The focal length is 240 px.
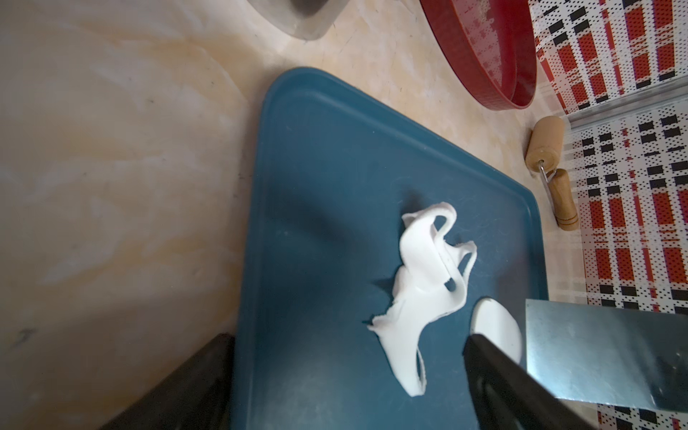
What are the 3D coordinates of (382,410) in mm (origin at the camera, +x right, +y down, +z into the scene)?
(20, 103, 134)

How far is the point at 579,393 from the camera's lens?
19.7 cm

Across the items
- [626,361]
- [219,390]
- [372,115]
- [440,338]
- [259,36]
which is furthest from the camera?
[626,361]

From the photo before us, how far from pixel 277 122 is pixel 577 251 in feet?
2.288

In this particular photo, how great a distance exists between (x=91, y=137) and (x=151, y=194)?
0.023m

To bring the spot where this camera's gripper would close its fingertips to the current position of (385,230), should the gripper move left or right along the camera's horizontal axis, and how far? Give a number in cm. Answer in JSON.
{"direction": "right", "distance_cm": 2.3}

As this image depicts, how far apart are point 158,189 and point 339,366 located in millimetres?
108

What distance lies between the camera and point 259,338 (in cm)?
9.9

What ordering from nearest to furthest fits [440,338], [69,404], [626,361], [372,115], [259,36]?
[69,404], [259,36], [372,115], [440,338], [626,361]

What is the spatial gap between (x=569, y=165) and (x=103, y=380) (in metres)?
0.848

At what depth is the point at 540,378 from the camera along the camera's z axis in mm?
207

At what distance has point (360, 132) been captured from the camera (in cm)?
14.8

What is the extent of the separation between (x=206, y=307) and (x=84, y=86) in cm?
8.1

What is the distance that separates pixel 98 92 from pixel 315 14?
0.097m

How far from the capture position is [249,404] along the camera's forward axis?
9.4 cm

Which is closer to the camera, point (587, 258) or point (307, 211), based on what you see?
point (307, 211)

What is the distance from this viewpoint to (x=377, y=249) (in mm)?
145

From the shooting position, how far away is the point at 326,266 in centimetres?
12.3

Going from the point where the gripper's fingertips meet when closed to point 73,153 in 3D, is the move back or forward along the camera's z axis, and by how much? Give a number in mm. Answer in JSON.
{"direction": "back", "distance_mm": 20}

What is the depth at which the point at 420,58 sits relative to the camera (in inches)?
8.36

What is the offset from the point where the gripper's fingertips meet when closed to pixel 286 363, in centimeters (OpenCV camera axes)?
(-2.7, 1.1, 1.0)

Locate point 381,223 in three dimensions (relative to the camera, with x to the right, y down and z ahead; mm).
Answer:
(21, 6, 150)

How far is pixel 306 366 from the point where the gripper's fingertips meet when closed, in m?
0.029

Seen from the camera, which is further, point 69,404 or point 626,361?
point 626,361

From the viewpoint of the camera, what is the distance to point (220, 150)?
102 millimetres

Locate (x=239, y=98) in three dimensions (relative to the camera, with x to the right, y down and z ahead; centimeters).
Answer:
(-4.9, -4.8, 10.9)

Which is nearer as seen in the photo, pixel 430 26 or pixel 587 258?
pixel 430 26
